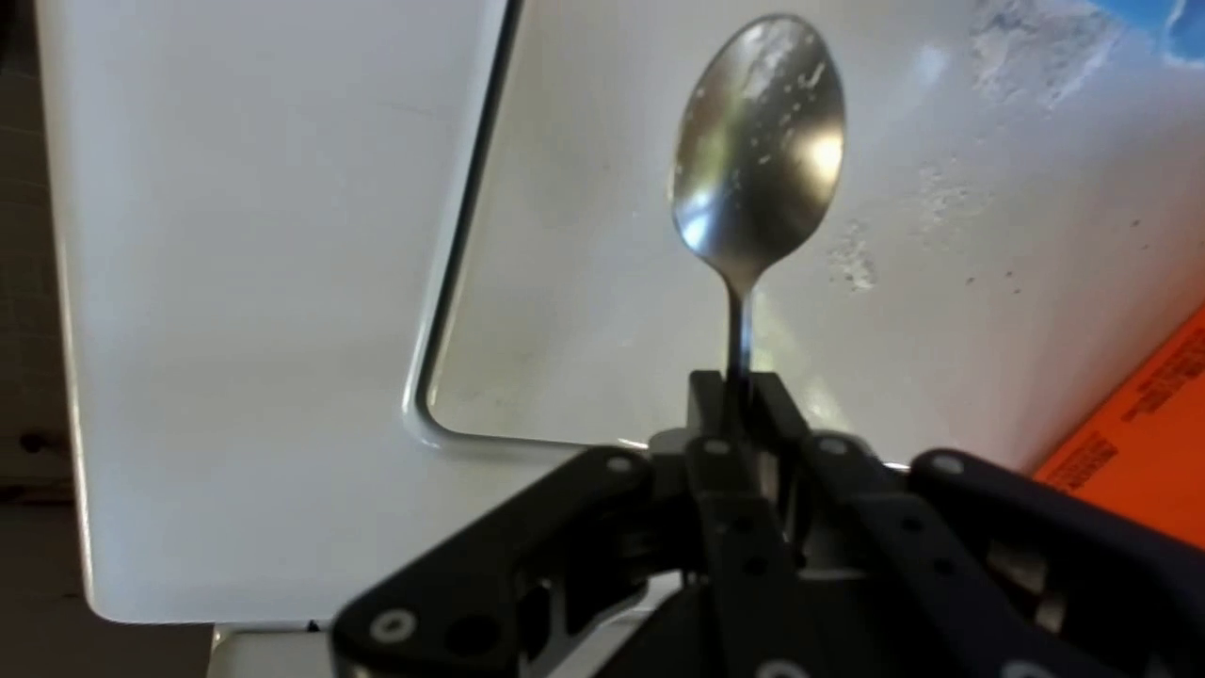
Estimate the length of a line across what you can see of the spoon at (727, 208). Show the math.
Actual size: about 3.2 cm
Edges: (670, 185), (804, 241)
Size in pixels = sqrt((804 - 670)^2 + (241 - 185)^2) = 145 px
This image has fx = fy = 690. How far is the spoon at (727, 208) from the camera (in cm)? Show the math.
Distance from the camera = focal length * actual size / size in pixels = 690 * 3.2 / 145 = 15.2 cm
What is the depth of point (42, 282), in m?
1.06
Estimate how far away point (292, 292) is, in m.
0.17
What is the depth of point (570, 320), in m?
0.20
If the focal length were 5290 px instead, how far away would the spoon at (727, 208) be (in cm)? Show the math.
Distance from the camera = focal length * actual size / size in pixels = 5290 * 3.2 / 145 = 116.7 cm
